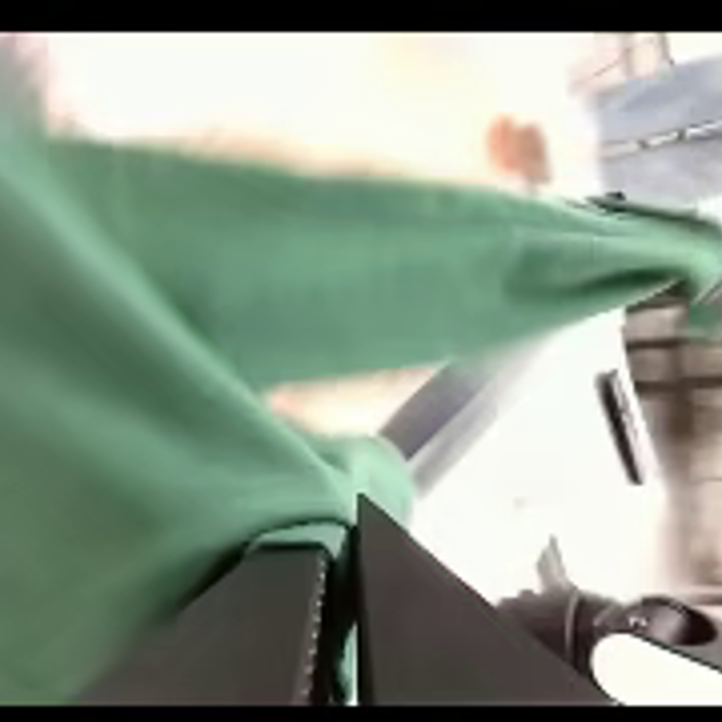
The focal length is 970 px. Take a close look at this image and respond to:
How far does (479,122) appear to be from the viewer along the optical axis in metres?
0.92

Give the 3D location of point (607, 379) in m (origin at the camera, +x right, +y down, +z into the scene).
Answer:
(0.287, 0.021, 1.127)

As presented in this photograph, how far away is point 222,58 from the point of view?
597mm

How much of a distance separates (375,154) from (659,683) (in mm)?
440

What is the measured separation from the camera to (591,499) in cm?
103.1

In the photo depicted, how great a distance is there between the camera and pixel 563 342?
1.04m

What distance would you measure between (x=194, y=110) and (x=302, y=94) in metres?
0.11

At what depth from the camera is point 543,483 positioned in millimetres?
943

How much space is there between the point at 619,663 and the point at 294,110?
449mm

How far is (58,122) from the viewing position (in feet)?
1.60

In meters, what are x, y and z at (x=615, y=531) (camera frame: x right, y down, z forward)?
(0.281, 0.189, 1.066)

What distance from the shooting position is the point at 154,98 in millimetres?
543

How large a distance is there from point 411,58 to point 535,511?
0.42m

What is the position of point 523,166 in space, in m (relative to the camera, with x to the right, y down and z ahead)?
(0.167, -0.201, 1.004)

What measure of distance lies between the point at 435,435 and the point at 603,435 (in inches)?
14.65

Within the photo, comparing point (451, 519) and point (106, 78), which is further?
point (451, 519)

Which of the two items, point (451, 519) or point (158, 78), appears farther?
point (451, 519)

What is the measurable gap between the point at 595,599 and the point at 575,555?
0.734 feet

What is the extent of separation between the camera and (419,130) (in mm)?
816

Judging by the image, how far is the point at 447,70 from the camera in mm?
880
